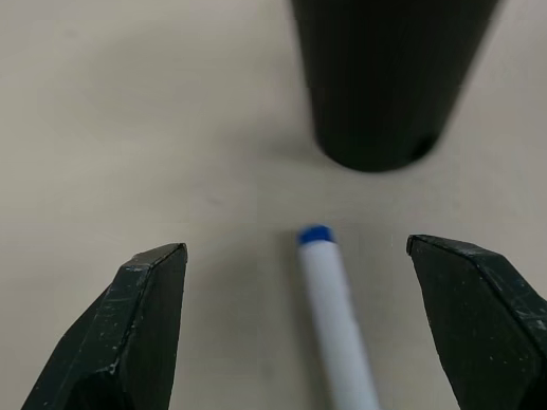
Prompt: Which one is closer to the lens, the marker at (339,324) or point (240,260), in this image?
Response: The marker at (339,324).

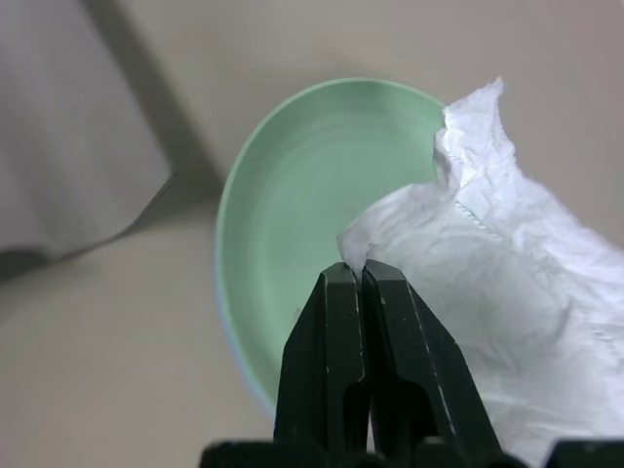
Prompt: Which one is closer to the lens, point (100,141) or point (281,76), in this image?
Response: Point (100,141).

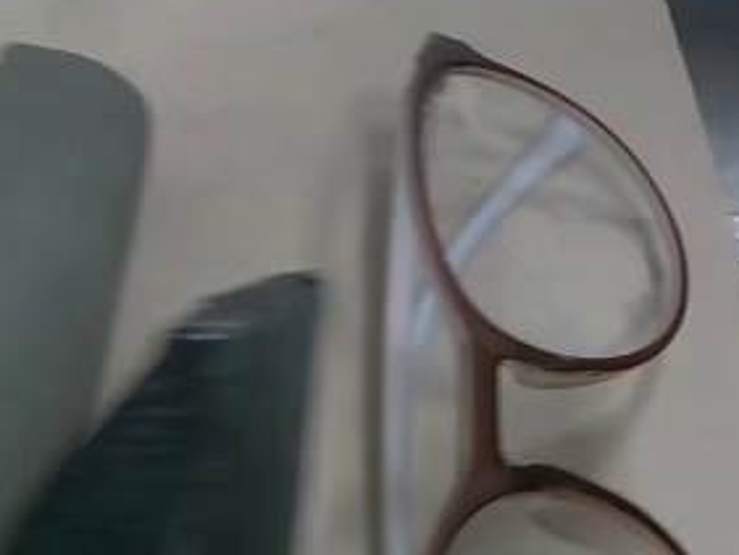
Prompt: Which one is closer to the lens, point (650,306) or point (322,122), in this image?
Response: Point (650,306).

